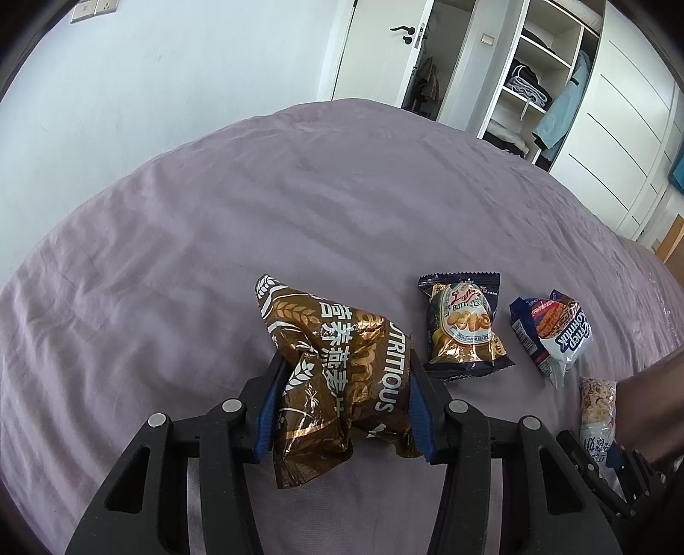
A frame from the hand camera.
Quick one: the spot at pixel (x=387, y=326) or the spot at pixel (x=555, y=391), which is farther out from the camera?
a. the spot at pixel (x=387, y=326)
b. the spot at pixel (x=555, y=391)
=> b
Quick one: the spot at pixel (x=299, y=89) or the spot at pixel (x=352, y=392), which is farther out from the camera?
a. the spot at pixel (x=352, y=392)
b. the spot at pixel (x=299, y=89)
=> b
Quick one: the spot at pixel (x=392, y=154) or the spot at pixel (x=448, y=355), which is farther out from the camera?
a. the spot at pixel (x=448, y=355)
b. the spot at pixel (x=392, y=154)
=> b
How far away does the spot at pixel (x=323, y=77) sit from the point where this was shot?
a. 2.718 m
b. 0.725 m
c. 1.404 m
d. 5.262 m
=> c
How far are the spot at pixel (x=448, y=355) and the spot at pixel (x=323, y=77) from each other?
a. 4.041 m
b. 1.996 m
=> b
